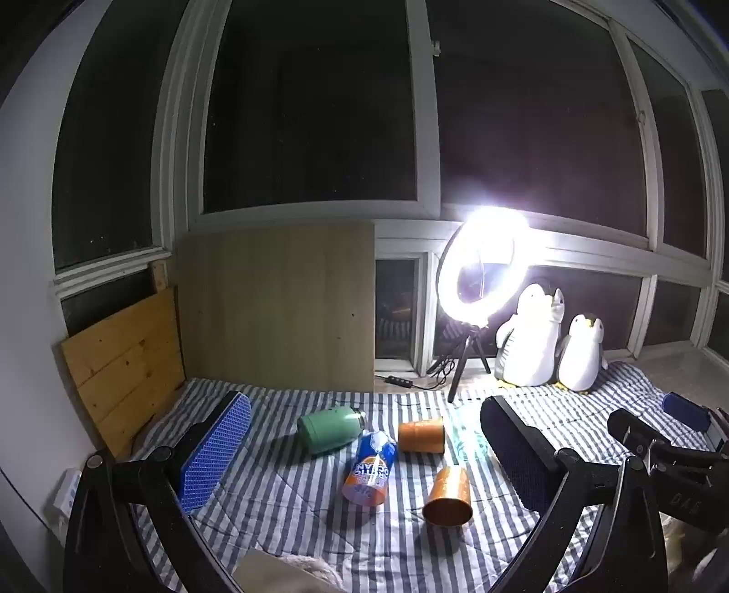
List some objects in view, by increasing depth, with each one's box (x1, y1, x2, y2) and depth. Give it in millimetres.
orange cup: [422, 466, 473, 527], 332 mm
blue and orange bottle: [342, 431, 397, 506], 351 mm
orange cup: [397, 419, 445, 453], 460 mm
green metal bottle: [297, 406, 366, 455], 465 mm
penguin plush toy: [557, 314, 607, 391], 578 mm
ring light: [436, 207, 531, 328], 624 mm
penguin plush toy: [494, 284, 564, 386], 656 mm
wooden board: [175, 222, 375, 391], 666 mm

